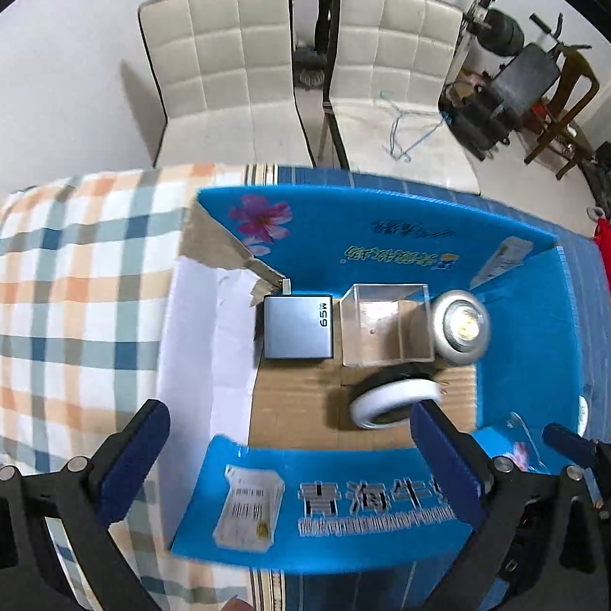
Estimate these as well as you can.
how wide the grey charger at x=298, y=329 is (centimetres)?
Maybe 5.6 centimeters.
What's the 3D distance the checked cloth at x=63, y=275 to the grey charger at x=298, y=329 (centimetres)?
Roughly 28.6 centimeters in a straight line.
